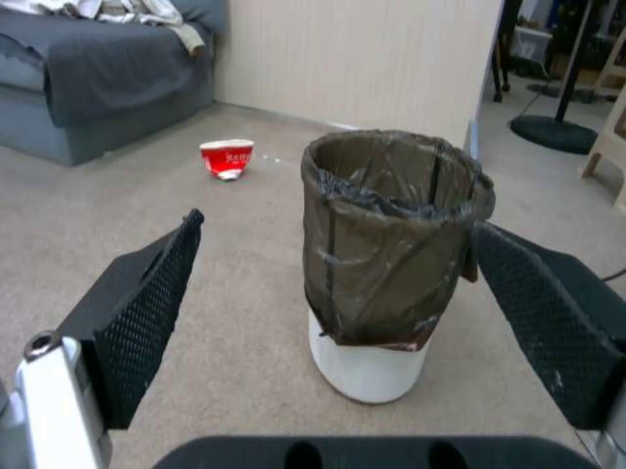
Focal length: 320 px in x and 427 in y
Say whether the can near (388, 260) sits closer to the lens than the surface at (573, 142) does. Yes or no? Yes.
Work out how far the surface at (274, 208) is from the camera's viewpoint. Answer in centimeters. 83.3 centimeters.
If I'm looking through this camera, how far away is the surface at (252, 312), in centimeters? 54.4 centimeters.
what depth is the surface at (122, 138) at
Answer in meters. 1.045 meters.
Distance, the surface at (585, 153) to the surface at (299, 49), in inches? 51.9 inches.
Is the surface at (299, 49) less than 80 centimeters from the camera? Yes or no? No.
